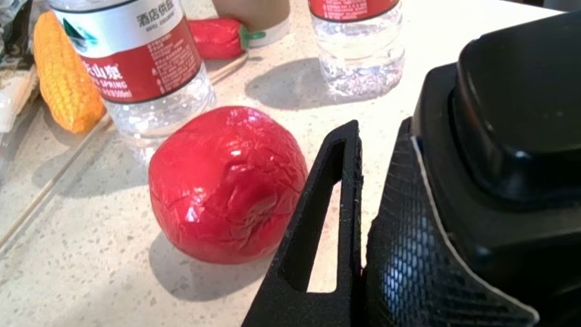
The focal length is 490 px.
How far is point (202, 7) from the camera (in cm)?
49.9
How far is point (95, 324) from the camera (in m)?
0.249
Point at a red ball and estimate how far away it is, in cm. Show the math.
Pixel: (227, 171)
Edges: (190, 255), (257, 110)
Apparent size = sqrt((257 - 190)^2 + (255 - 110)^2) = 160 px
Real size ≈ 7.9 cm
Distance from the camera = focal length * real size / apparent size = 490 * 7.9 / 160 = 24.2 cm
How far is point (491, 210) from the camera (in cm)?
6.0
